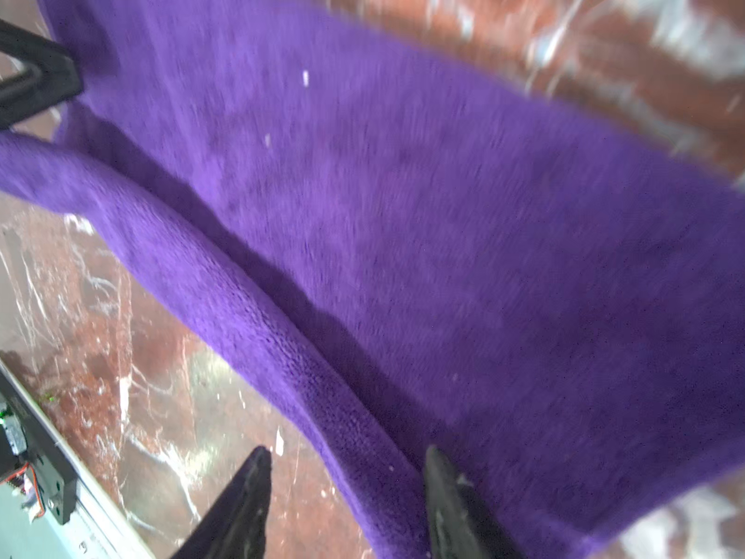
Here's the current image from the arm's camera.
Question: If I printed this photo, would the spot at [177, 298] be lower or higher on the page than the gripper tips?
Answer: higher

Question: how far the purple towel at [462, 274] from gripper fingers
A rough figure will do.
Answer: 63 mm

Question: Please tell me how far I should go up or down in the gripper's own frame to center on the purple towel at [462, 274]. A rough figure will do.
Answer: up by 48 mm

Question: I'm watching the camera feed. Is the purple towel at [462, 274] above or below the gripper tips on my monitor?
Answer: above

